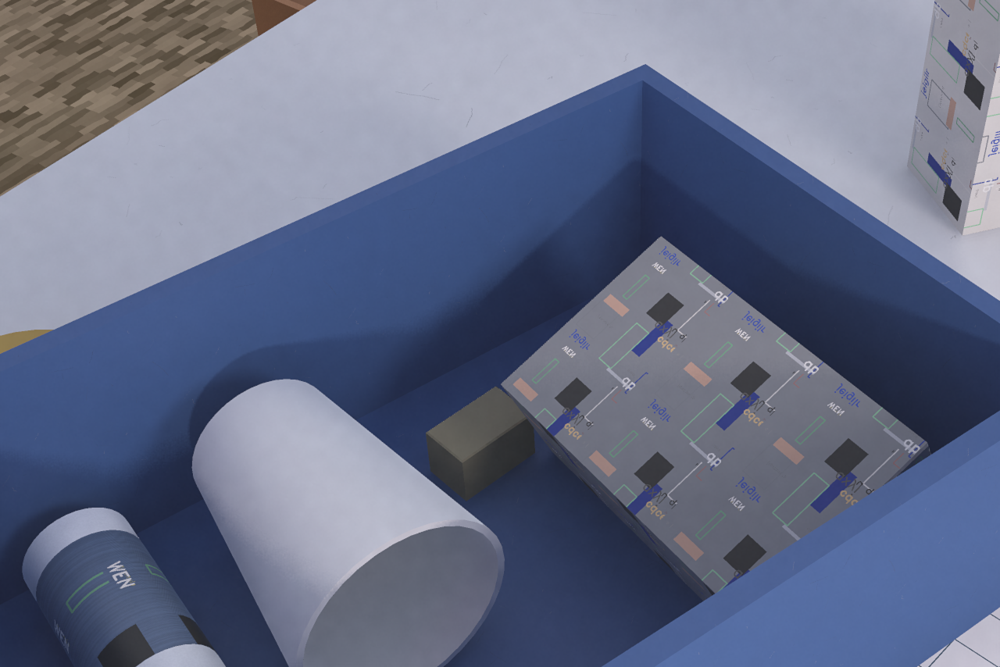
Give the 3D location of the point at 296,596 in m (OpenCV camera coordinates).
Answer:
(-0.073, 0.094, 0.529)

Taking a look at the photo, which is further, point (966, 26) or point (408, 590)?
point (966, 26)

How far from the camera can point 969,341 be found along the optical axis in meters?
0.570

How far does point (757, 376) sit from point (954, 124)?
9.99 inches

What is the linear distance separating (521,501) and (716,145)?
179 mm

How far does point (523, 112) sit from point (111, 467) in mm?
365

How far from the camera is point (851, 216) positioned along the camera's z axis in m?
0.601

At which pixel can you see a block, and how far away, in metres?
(480, 443), 0.643 metres

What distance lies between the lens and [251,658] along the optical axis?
0.599 meters

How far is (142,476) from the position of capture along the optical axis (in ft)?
2.078

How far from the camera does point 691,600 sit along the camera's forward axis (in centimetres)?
60.9

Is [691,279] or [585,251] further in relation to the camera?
[585,251]

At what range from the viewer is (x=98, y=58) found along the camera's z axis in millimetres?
2683

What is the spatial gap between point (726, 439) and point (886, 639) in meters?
0.094

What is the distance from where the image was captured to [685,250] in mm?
714

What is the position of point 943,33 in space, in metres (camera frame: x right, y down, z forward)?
(0.224, -0.152, 0.748)

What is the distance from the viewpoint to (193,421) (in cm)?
63.3

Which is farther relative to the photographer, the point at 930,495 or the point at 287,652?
the point at 287,652
